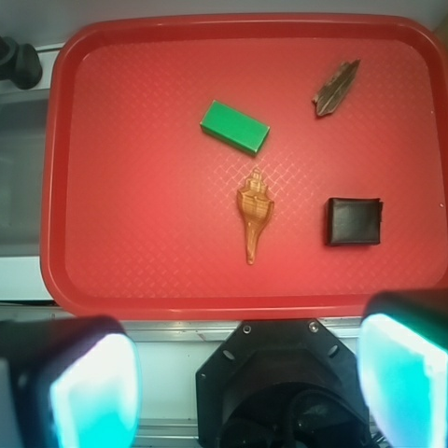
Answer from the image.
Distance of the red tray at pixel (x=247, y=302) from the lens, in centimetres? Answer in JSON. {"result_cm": 28.3}
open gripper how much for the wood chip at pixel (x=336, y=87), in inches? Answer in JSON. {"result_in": 0.9}
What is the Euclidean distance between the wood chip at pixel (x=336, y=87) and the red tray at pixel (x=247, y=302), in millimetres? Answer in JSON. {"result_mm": 229}
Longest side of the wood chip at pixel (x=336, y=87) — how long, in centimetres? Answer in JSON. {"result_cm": 7.0}
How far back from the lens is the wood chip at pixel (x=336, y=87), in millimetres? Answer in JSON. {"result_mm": 303}
